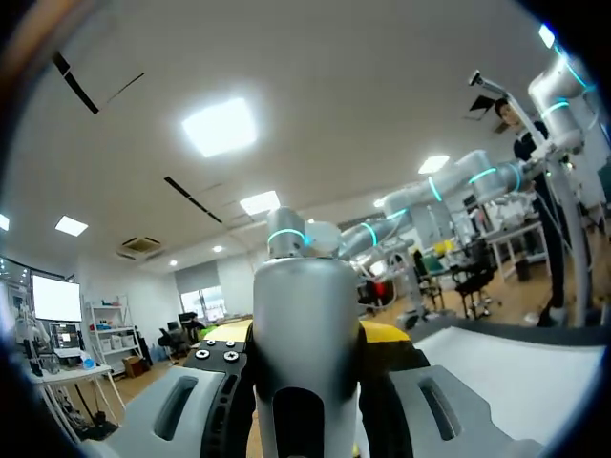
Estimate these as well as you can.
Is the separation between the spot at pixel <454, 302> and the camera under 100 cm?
No.
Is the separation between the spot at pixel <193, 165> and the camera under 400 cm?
Yes.
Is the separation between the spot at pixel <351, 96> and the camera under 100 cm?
No.
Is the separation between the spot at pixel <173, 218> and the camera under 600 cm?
Yes.
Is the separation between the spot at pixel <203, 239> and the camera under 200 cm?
No.
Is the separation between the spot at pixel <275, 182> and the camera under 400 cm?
Yes.
